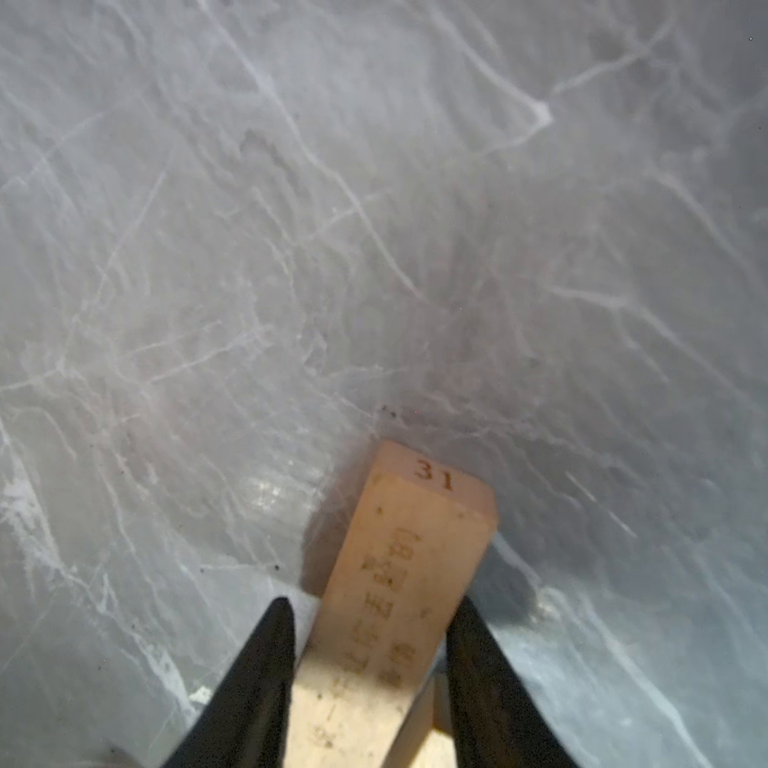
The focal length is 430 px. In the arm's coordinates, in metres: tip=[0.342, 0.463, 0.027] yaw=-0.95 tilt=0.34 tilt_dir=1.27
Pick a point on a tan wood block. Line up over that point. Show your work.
Tan wood block: pixel (408, 552)
Going straight down, the gripper lands at: (365, 618)
Offset right in the image ≈ 0.010 m
Offset up in the image ≈ 0.021 m
Image right, in the arm's axes = (cos(yaw), sin(yaw)) = (cos(-0.95), sin(-0.95)) = (0.582, -0.813)
Image up, in the arm's axes = (-sin(yaw), cos(yaw)) = (0.813, 0.582)
Move = offset right * image right + offset up * image up = 0.010 * (0.582, -0.813) + 0.021 * (0.813, 0.582) = (0.023, 0.004) m
Goal = tip + move = (0.342, 0.463) + (0.023, 0.004) = (0.365, 0.467) m
Distance to move = sqrt(0.023^2 + 0.004^2) = 0.023 m
Lined up before moving (within 0.02 m)? 0.023 >= 0.02, so no
